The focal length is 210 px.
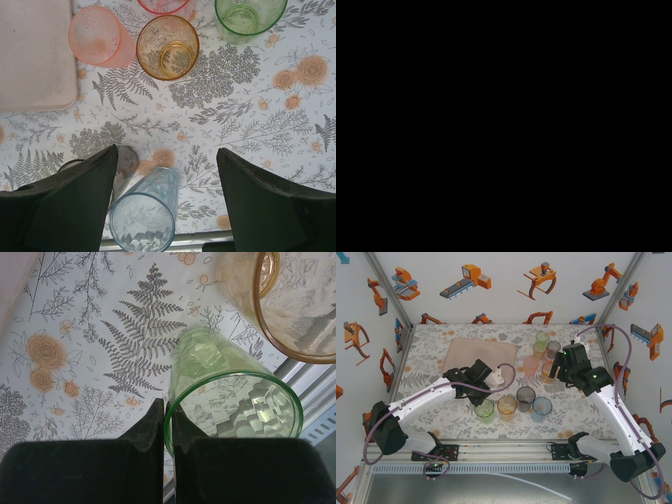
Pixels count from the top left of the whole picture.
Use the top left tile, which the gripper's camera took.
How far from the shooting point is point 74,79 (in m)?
0.39

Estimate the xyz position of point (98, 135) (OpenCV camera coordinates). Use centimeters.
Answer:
(-13.5, 2.0, 39.5)

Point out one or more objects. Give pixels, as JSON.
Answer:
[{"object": "blue glass", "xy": [144, 209]}, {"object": "grey glass", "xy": [124, 166]}]

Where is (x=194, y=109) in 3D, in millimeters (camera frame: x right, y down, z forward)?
(44, -28, 359)

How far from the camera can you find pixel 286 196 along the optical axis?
0.06m

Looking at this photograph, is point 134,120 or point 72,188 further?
point 134,120

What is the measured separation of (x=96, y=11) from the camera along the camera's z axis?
275 mm

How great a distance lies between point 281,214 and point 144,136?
1.067 feet

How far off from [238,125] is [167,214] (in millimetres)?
191

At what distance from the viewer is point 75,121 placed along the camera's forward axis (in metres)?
0.40

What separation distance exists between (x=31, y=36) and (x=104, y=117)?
21.1 centimetres

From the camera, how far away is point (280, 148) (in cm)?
34.2

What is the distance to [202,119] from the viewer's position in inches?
14.10

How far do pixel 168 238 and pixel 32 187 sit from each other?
8.17 inches

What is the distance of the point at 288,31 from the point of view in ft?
1.05

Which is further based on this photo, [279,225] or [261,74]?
[261,74]

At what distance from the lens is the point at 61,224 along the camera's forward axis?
0.243 ft

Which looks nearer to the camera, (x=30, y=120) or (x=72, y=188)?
(x=72, y=188)
